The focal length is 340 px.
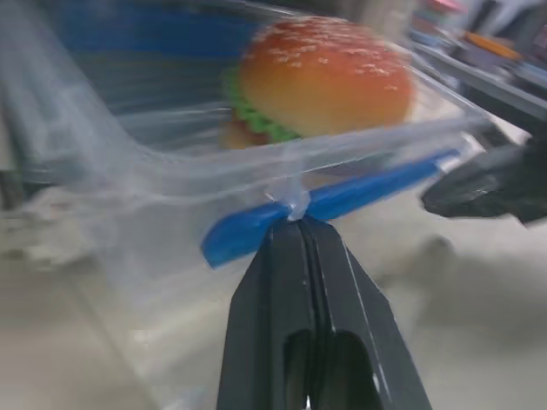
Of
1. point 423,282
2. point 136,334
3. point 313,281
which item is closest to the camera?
point 313,281

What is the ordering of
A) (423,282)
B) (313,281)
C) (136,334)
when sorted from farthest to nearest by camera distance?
(423,282), (136,334), (313,281)

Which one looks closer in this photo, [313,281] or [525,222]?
[313,281]

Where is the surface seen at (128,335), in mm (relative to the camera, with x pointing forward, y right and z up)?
(135, -58, -52)

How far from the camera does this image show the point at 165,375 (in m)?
0.129

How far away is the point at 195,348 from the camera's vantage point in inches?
5.50

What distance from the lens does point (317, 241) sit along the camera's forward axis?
0.076 m

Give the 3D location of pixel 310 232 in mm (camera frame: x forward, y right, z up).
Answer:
(81, 9, -6)

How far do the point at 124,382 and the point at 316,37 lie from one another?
0.544 feet

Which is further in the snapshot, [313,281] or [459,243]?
[459,243]

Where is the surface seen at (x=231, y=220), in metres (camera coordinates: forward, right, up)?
(0.093, -0.011, -0.004)

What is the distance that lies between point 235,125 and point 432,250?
14.8cm

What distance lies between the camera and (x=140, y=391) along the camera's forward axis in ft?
0.401

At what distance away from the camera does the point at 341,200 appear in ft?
0.387

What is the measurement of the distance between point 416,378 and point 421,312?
0.461ft

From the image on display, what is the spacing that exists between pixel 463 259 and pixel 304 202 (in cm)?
17.7

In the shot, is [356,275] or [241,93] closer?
[356,275]

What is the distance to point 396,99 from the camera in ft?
0.546

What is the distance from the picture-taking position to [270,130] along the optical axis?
0.170 metres

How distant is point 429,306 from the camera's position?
187 millimetres

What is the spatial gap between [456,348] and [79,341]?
0.172 m

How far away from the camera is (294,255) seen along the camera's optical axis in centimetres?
7.1

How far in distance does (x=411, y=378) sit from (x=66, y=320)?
13.0cm
